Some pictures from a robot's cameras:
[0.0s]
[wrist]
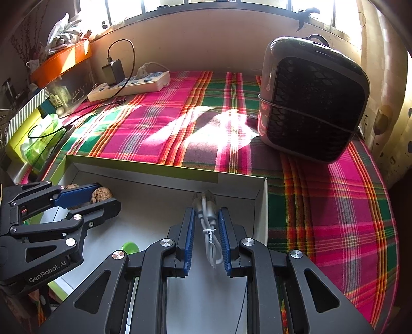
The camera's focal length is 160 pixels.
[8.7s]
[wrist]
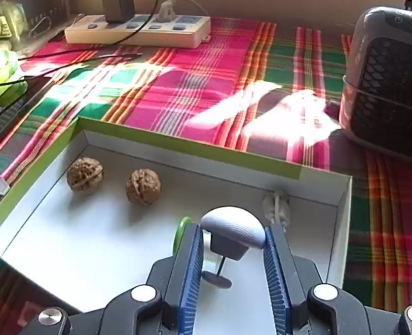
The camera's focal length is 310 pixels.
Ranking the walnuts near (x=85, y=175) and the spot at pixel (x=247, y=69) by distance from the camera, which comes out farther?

The spot at pixel (x=247, y=69).

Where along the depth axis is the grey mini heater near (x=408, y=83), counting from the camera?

7.9 in.

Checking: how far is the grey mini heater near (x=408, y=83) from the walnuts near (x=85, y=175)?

10.5 in.

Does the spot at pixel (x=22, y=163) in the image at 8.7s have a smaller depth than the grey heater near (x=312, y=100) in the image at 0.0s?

Nope.

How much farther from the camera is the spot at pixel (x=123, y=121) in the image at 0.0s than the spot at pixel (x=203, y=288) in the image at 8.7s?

1.9 in.

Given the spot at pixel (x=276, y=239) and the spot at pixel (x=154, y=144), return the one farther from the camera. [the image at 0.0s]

The spot at pixel (x=154, y=144).

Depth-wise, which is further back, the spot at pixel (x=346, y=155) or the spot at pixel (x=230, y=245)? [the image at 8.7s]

The spot at pixel (x=346, y=155).

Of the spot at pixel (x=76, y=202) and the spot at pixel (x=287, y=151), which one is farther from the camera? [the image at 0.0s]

The spot at pixel (x=287, y=151).

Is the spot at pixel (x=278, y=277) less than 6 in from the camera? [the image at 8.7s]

Yep.

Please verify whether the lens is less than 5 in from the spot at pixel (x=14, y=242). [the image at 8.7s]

Nope.

